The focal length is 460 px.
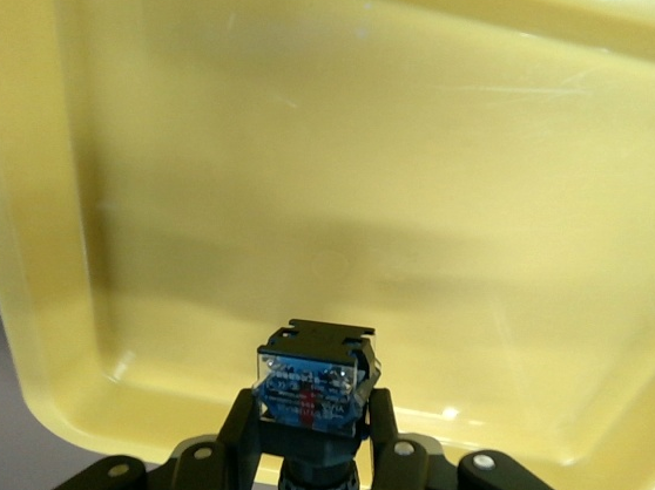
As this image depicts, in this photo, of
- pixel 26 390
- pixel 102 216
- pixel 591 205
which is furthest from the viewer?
pixel 26 390

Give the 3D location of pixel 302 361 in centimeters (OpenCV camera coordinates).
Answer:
(-0.7, 3.4, 13.4)

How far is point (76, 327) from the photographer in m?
0.230

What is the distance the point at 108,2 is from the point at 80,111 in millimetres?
43

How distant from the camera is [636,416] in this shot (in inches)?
8.93

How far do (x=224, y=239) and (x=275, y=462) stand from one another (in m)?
0.122

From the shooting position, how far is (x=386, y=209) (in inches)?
7.36

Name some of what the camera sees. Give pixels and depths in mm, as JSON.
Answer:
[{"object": "yellow tray", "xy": [317, 163], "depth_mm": 180}]

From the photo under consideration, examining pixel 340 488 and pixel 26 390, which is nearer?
pixel 340 488

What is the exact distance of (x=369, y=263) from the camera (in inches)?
7.91

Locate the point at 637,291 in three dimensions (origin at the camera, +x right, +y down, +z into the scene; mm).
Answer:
(138, 21, 195)

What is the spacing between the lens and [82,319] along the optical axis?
23.0 cm

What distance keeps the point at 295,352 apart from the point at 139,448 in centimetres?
15.8

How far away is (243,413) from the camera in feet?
0.462

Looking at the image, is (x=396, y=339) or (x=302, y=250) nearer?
(x=302, y=250)

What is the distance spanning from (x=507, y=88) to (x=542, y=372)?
0.145m

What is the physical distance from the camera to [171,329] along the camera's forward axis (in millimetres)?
234

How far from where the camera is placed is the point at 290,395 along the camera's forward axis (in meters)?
0.137
